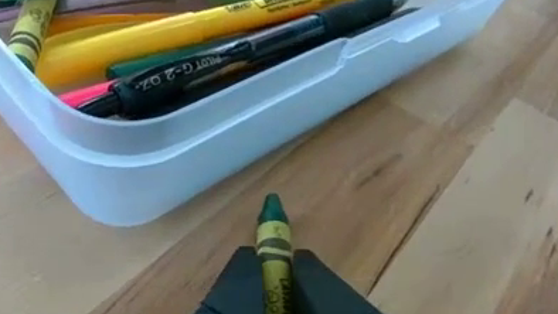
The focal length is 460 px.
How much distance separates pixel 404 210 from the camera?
0.176 m

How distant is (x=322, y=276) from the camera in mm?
90

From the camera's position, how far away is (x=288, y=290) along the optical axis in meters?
0.094

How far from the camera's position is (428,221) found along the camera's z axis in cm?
17.4

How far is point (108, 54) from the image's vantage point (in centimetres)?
14.7

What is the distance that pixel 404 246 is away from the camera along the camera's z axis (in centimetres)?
16.4
